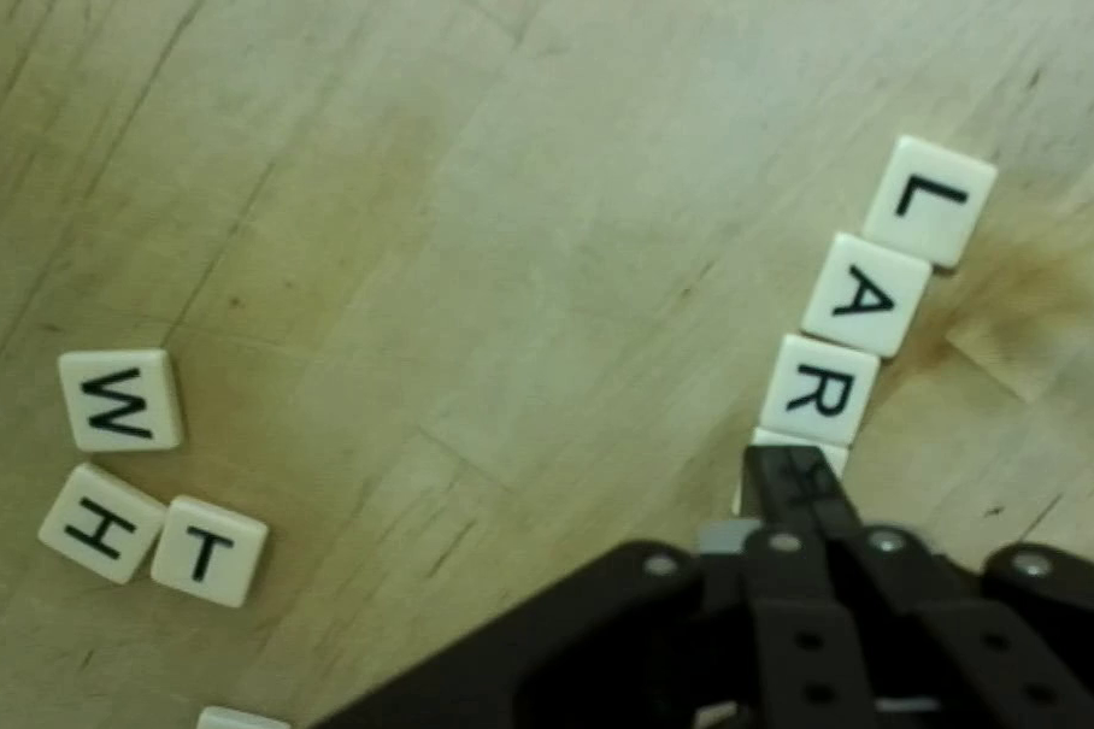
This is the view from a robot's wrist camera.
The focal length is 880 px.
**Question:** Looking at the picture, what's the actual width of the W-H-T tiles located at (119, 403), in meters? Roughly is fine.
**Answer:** 0.02 m

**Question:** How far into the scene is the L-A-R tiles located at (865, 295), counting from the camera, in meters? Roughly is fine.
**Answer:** 0.16 m

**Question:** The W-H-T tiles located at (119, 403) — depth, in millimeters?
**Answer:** 164 mm

